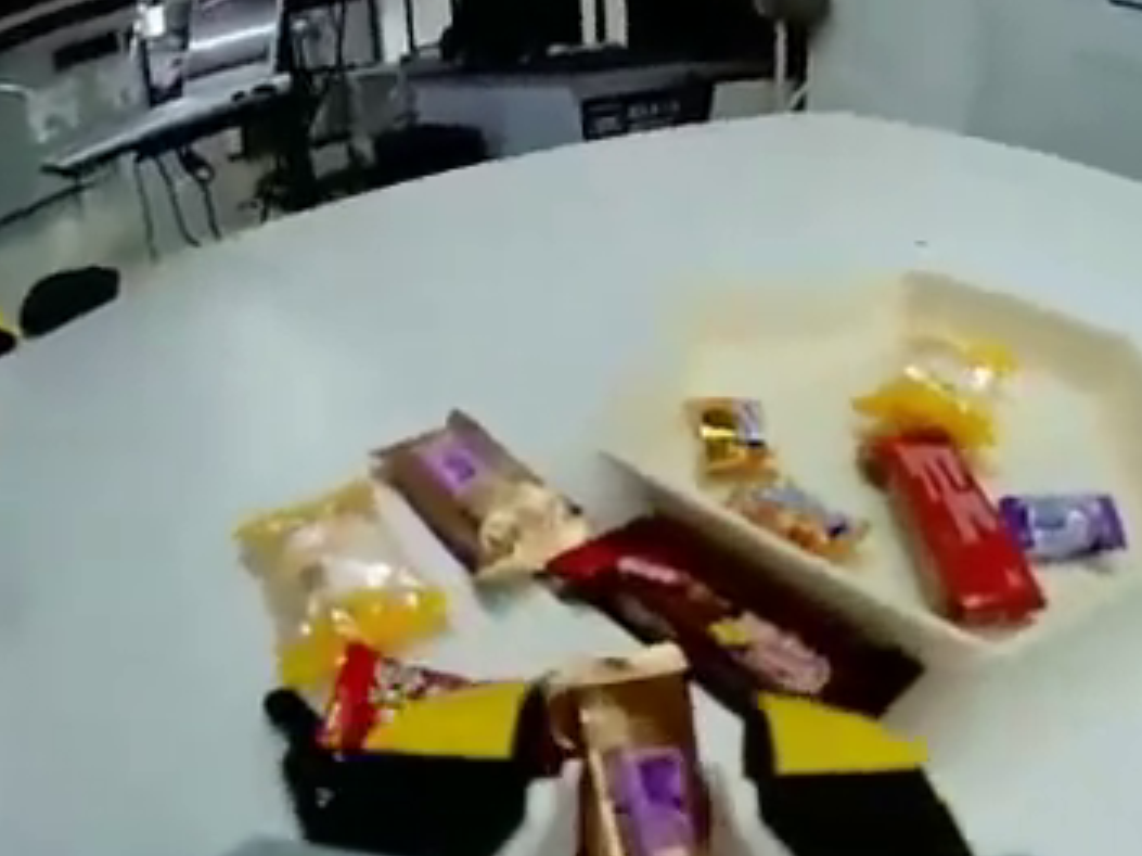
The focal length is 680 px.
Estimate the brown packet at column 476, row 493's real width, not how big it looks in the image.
1.4 inches
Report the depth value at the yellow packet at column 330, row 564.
6.7 inches
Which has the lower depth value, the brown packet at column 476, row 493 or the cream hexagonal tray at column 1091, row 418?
the brown packet
